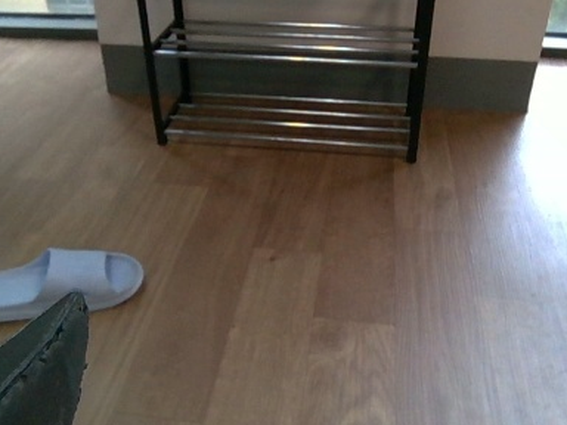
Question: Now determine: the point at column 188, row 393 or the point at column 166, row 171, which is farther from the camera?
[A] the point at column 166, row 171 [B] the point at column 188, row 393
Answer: [A]

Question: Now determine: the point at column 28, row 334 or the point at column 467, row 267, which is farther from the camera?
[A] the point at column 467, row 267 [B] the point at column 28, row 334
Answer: [A]

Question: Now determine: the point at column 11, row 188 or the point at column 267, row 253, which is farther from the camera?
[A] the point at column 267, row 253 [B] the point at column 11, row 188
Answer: [B]

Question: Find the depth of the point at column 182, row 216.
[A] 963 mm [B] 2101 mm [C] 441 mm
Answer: [A]

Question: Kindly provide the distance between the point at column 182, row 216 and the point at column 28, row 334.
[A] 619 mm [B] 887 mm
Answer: [B]

